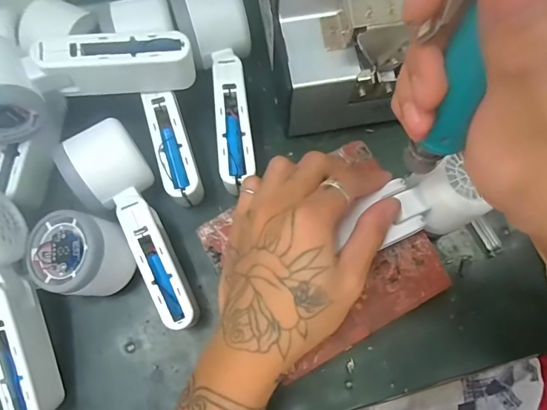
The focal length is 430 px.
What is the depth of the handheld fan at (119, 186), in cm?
32.3
